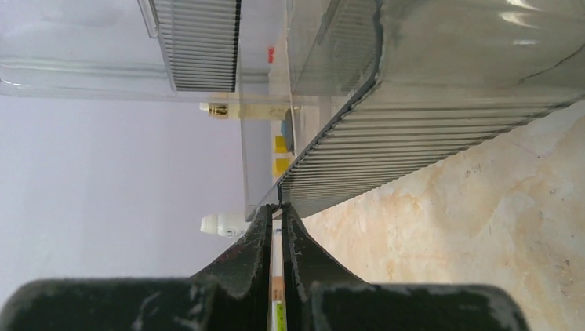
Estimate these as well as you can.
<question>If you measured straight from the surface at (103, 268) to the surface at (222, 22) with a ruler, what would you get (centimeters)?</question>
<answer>Estimated: 77.4 centimeters.</answer>
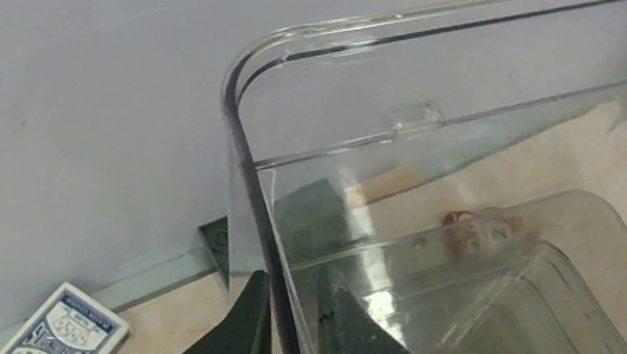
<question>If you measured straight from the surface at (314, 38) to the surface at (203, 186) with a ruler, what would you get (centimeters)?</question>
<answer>Estimated: 28.7 centimeters.</answer>
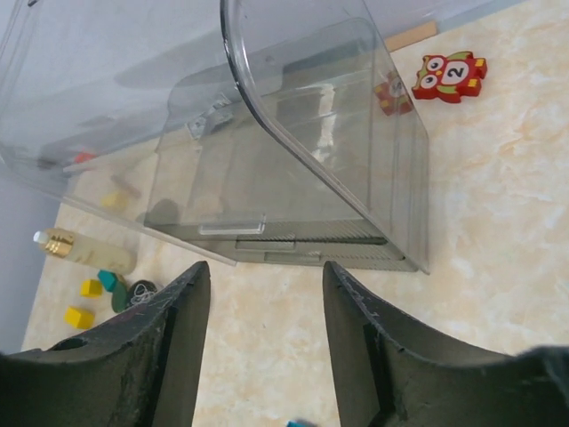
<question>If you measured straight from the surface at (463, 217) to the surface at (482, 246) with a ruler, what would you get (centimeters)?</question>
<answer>Estimated: 3.4 centimeters.</answer>
